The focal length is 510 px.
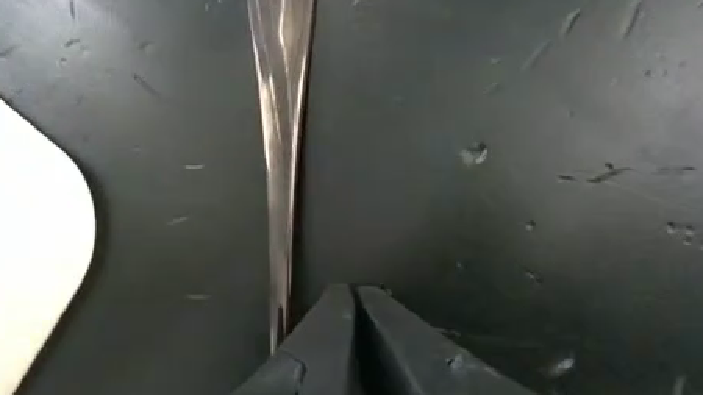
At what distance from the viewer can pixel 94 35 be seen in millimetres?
120

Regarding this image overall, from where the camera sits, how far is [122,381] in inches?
4.42

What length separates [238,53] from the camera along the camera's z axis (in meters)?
0.113

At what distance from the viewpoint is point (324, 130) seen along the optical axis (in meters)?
0.109

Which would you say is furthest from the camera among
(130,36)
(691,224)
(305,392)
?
(130,36)

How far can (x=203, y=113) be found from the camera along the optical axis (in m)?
0.113

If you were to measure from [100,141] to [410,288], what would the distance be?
80mm

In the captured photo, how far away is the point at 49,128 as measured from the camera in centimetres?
12.1

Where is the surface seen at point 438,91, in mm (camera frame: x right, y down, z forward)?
(17, -21, 104)

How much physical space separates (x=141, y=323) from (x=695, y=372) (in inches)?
4.38

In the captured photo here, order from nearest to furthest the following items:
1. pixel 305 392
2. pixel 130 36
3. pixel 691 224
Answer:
pixel 305 392, pixel 691 224, pixel 130 36

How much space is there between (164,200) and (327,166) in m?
0.039

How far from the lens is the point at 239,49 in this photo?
0.113 metres

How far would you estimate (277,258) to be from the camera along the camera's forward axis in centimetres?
10.8

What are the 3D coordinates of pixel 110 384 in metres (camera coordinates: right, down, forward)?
(-0.057, 0.044, 0.113)

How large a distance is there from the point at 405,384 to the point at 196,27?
0.299ft

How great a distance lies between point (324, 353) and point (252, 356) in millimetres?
40

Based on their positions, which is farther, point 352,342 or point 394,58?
point 394,58

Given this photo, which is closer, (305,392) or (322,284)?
(305,392)

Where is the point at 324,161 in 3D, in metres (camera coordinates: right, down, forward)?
(-0.006, -0.008, 0.109)

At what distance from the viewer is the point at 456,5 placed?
0.104 m

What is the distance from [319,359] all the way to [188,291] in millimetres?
52
